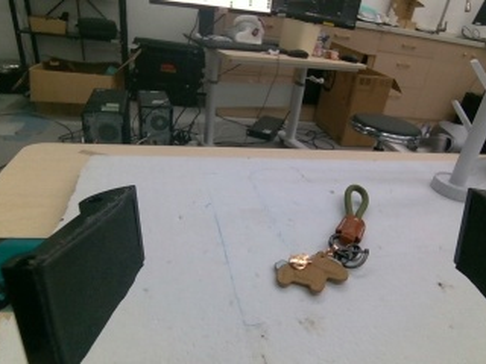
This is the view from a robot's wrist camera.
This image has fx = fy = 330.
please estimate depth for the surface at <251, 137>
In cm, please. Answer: about 233.9 cm
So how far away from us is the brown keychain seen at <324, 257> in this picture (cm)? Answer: about 26.6 cm
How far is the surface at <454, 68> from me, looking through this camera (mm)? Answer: about 2544 mm
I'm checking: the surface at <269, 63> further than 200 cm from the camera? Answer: no
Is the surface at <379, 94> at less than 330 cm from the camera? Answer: yes
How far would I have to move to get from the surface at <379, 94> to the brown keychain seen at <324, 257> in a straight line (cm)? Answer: about 221.0 cm
